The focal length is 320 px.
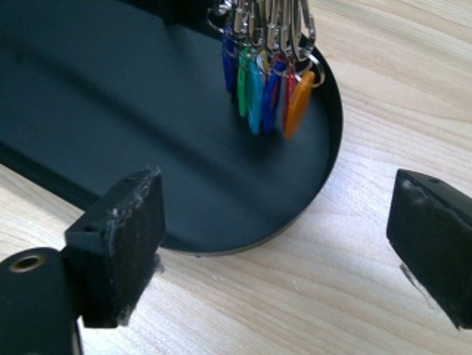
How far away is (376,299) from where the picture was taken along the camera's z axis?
0.172 m

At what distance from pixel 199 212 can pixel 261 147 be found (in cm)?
5.5

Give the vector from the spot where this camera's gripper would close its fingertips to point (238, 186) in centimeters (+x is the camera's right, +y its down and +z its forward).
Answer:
(-1.2, -0.1, 8.2)

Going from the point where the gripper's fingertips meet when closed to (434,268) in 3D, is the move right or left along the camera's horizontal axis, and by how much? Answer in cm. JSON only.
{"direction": "right", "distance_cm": 3.6}

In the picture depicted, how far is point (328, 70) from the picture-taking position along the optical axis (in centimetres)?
18.4

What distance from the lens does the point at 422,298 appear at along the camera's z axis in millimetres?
170

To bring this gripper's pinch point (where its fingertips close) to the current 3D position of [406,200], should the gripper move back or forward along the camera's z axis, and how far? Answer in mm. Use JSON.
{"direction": "back", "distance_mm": 22}

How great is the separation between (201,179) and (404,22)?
18.7 cm

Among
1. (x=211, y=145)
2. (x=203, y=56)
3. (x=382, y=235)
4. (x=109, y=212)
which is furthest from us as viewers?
(x=203, y=56)

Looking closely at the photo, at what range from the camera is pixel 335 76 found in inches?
8.56

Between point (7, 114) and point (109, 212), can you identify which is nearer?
point (109, 212)

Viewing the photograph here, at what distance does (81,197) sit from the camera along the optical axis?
0.655 feet

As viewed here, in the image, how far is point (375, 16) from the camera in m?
0.231

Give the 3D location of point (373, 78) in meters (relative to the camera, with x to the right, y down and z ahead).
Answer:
(0.095, -0.068, 0.215)

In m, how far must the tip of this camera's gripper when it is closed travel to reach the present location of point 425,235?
0.048

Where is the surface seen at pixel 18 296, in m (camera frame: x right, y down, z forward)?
(-0.037, 0.020, 0.057)

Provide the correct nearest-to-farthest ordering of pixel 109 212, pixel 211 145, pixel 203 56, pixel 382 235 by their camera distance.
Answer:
pixel 109 212, pixel 382 235, pixel 211 145, pixel 203 56

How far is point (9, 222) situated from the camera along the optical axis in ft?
0.658

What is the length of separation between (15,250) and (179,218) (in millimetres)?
99

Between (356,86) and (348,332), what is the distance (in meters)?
0.153

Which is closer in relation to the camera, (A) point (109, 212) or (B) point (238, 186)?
(A) point (109, 212)

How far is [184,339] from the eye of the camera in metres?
0.173

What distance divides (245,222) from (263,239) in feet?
0.073

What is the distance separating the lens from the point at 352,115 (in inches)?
8.16

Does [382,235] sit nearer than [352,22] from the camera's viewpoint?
Yes

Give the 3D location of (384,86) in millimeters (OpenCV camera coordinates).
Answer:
(101, -62, 212)

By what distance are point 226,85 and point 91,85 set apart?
9.4cm
